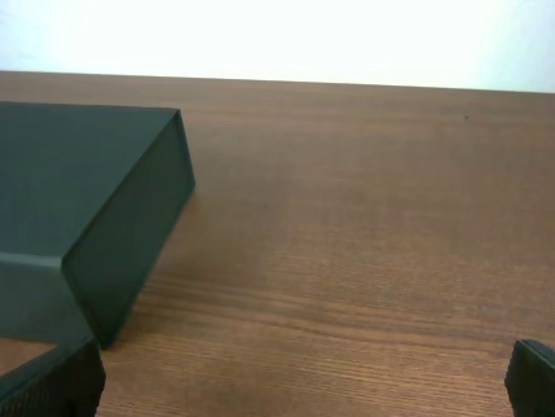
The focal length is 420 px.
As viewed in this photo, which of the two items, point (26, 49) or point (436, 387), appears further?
point (26, 49)

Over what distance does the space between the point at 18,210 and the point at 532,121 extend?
0.529m

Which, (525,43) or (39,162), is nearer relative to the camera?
(39,162)

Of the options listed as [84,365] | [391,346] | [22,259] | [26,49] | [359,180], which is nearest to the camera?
[84,365]

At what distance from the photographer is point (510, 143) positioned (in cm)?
45.1

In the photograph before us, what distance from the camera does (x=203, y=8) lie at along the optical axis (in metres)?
0.572

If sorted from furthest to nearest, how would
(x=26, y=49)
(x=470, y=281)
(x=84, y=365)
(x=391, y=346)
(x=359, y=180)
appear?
(x=26, y=49), (x=359, y=180), (x=470, y=281), (x=391, y=346), (x=84, y=365)

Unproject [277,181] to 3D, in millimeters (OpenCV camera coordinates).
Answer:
(1, -26, 415)

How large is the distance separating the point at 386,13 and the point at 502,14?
14.4 centimetres

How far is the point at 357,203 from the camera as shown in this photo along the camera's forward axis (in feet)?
1.255

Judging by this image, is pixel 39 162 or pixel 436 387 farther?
pixel 39 162

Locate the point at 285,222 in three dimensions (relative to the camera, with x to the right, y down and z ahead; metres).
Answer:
(0.007, 0.012, 0.368)

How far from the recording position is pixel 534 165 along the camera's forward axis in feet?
1.368

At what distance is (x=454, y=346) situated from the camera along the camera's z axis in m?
0.263

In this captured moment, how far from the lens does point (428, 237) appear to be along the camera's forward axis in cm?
34.2

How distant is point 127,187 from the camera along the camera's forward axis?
29.0cm

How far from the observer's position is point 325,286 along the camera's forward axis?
0.309m

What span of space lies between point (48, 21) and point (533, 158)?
2.214ft

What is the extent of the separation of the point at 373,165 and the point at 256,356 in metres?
0.241

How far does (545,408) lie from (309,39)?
56.0cm

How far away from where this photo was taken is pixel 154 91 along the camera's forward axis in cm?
60.4

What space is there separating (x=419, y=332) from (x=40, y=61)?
68.7 centimetres

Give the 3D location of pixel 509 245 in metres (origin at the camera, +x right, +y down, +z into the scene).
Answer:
(0.189, 0.030, 0.330)
